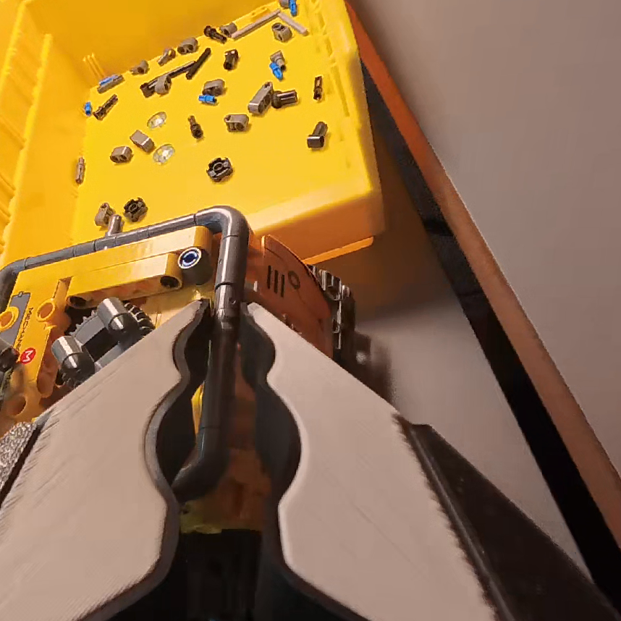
Estimate the distance from the camera to the spot at (554, 441).
about 0.223 m
How far is the spot at (546, 349) beyond the spot at (320, 356) as seen from the camera?
about 0.064 m
Compute the depth of the spot at (494, 506) in camera coordinates.
about 0.083 m
Quick one: depth of the spot at (199, 296)?
about 0.159 m
I'm trying to figure out if the spot at (366, 289) or the spot at (414, 441) is closer to the camera. Which?
the spot at (414, 441)
